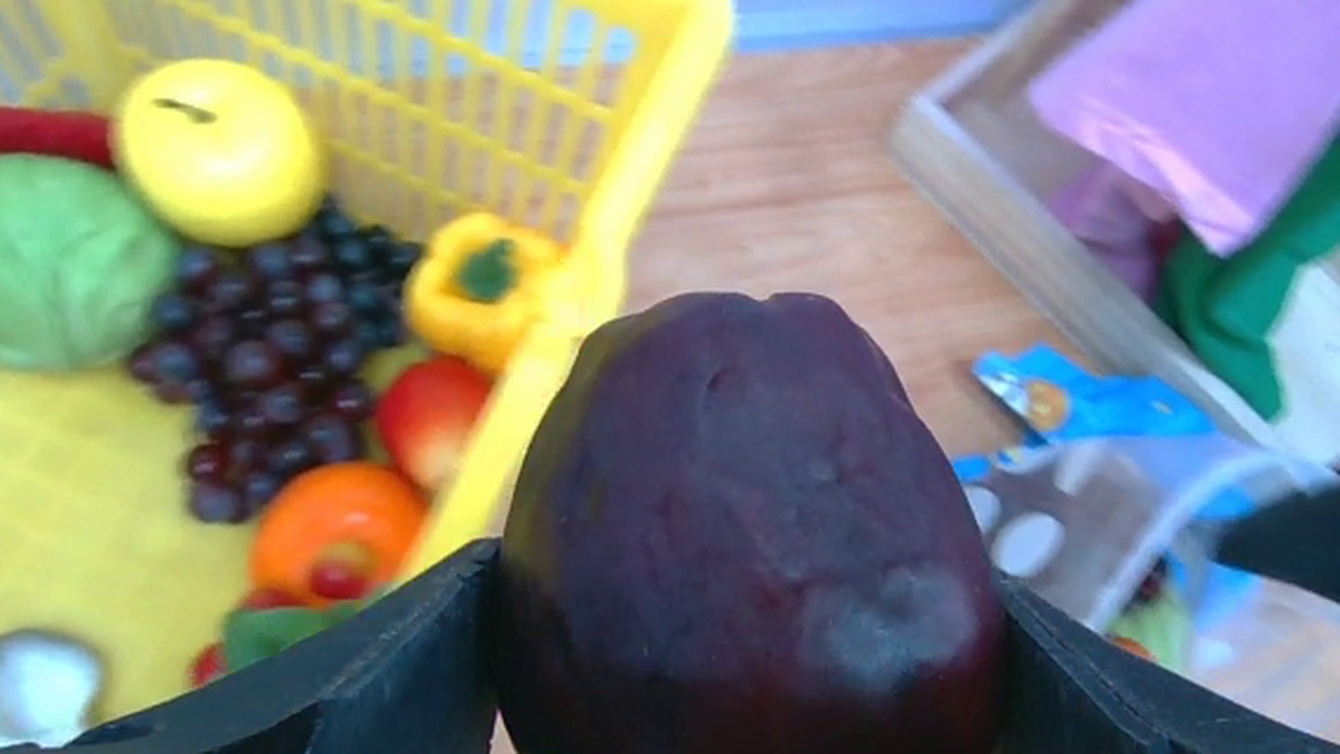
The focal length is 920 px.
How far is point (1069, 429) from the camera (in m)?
0.544
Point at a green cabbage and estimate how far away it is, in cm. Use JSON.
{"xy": [76, 256], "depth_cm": 37.7}
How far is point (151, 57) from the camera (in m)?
0.437
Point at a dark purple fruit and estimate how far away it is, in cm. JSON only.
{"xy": [753, 631], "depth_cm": 10.2}
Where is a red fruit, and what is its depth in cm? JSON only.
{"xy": [429, 413], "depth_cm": 42.0}
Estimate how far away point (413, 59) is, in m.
0.389
